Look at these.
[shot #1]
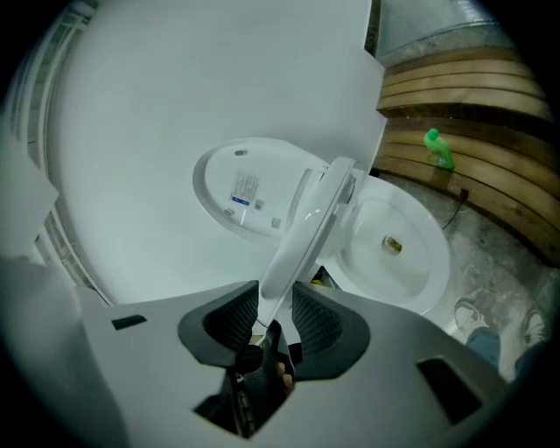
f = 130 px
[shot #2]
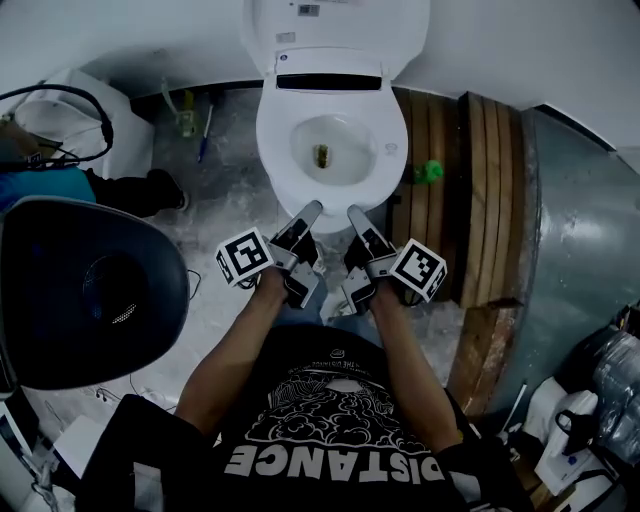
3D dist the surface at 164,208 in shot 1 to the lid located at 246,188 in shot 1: 445 mm
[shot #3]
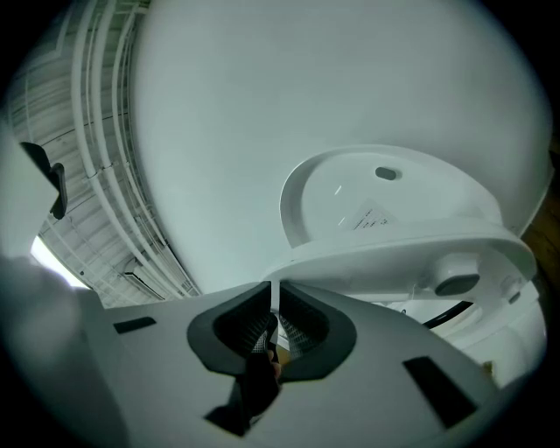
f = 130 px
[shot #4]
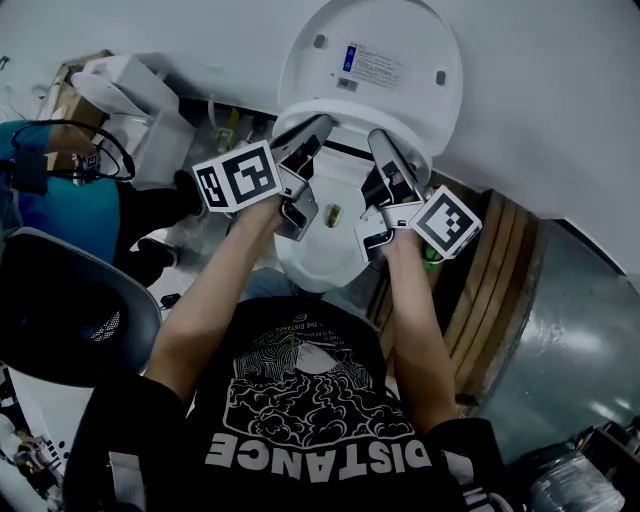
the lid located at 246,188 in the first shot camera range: 535 mm
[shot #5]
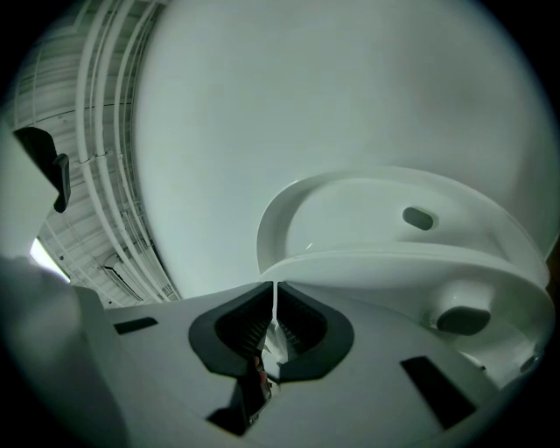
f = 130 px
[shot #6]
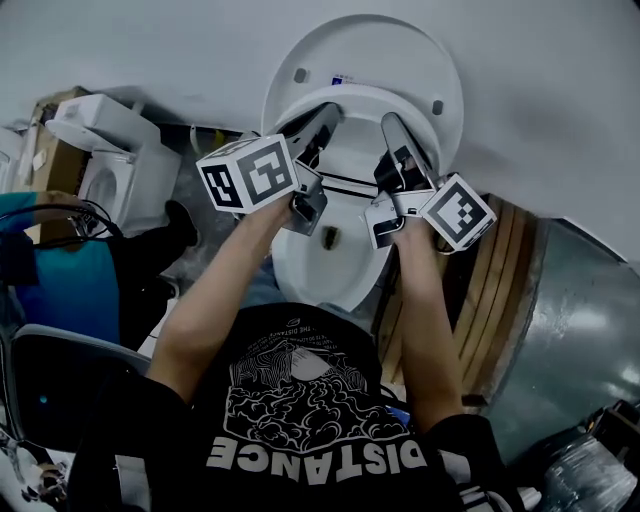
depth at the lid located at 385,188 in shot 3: 198 mm
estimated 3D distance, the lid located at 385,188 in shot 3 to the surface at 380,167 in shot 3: 40 mm
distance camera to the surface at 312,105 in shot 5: 123 mm
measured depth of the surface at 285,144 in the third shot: 285 mm
